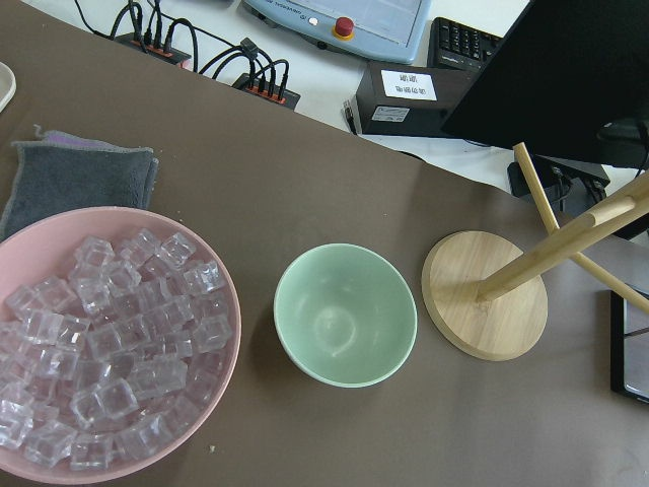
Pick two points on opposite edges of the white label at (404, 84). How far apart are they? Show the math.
True size ≈ 7.8 cm
Edge pixels: (383, 83), (433, 87)
Size in pixels = sqrt((433 - 383)^2 + (87 - 83)^2) = 50 px
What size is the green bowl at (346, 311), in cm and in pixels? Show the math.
True size ≈ 13.2 cm
Edge pixels: (345, 244), (345, 387)
Size in pixels = 387 - 244 = 143 px
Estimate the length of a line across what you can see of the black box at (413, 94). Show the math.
True size ≈ 10.0 cm
Edge pixels: (409, 135), (416, 67)
Size in pixels = sqrt((416 - 409)^2 + (135 - 67)^2) = 68 px
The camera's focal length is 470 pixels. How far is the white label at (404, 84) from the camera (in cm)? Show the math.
Distance = focal length * true size / size in pixels = 470 * 7.8 / 50 = 73.3 cm
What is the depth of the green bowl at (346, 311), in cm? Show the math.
Distance = focal length * true size / size in pixels = 470 * 13.2 / 143 = 43.4 cm
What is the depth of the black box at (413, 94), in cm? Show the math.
Distance = focal length * true size / size in pixels = 470 * 10.0 / 68 = 69.1 cm
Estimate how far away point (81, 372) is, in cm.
36.8
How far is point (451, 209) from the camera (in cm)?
57.1
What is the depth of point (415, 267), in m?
0.53
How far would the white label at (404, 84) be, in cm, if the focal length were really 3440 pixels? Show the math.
Distance = focal length * true size / size in pixels = 3440 * 7.8 / 50 = 536.6 cm
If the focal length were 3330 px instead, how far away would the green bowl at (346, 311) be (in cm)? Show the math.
Distance = focal length * true size / size in pixels = 3330 * 13.2 / 143 = 307.4 cm
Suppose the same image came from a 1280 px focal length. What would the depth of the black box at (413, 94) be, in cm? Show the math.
Distance = focal length * true size / size in pixels = 1280 * 10.0 / 68 = 188.2 cm
